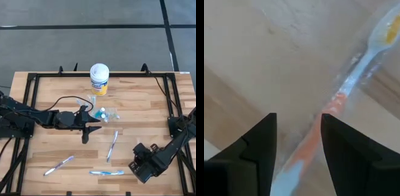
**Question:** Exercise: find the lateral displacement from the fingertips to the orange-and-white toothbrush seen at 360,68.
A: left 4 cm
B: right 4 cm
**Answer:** B

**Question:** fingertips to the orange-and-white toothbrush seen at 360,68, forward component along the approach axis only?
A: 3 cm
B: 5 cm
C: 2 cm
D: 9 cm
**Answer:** A

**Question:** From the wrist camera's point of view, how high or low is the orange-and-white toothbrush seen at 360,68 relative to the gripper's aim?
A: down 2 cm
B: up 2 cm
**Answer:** B

